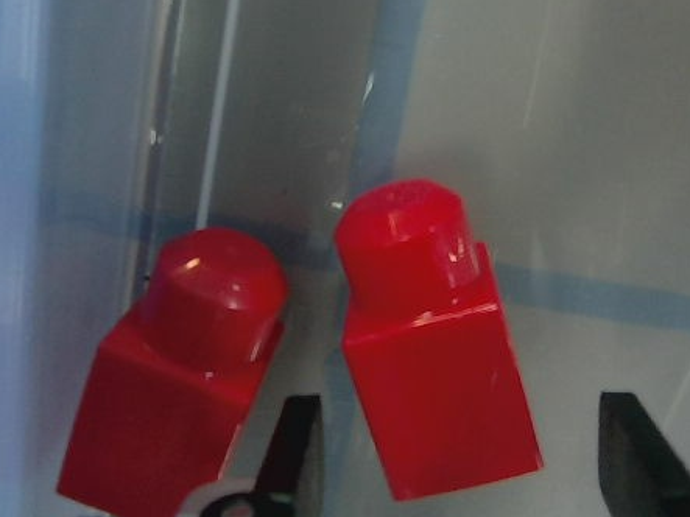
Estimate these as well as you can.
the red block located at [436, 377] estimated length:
6.3 cm.
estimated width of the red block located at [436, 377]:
3.2 cm.
